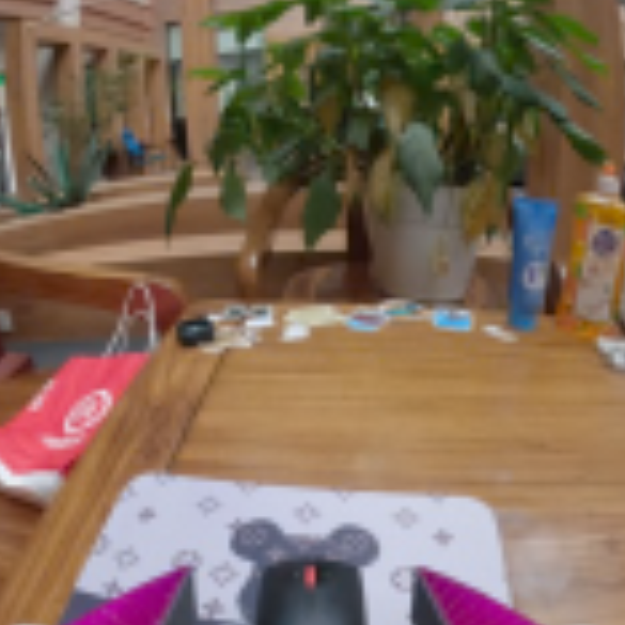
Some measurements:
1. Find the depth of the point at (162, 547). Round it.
About 25 cm.
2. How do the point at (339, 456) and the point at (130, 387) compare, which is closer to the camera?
The point at (339, 456).
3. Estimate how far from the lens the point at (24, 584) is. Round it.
About 21 cm.
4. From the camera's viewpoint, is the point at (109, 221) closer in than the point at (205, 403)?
No.
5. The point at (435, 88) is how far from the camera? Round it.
About 93 cm.
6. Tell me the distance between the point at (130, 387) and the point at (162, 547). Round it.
About 21 cm.
